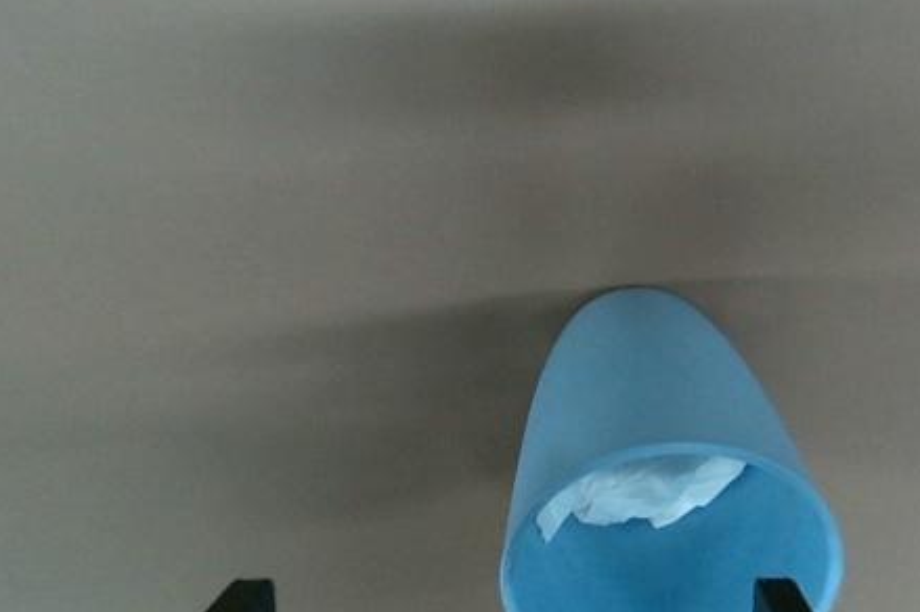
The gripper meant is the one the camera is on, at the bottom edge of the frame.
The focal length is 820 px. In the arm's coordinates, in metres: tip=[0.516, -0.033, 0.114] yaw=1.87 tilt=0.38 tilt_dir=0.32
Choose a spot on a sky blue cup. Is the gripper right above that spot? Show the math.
Sky blue cup: pixel (633, 606)
Where the gripper would land: (521, 512)
Gap right in the image ≈ 0.029 m
Gap up in the image ≈ -0.053 m
Image right, in the arm's axes = (cos(yaw), sin(yaw)) = (cos(1.87), sin(1.87)) = (-0.295, 0.956)
Image up, in the arm's axes = (-sin(yaw), cos(yaw)) = (-0.956, -0.295)
Move = gap right × image right + gap up × image up = 0.029 × (-0.295, 0.956) + (-0.053) × (-0.956, -0.295) = (0.042, 0.043) m
New position = tip + move = (0.516, -0.033) + (0.042, 0.043) = (0.558, 0.010) m
Distance to move = √(0.042² + 0.043²) = 0.060 m
Lined up (within 0.02 m)? 0.060 ≥ 0.02, so no
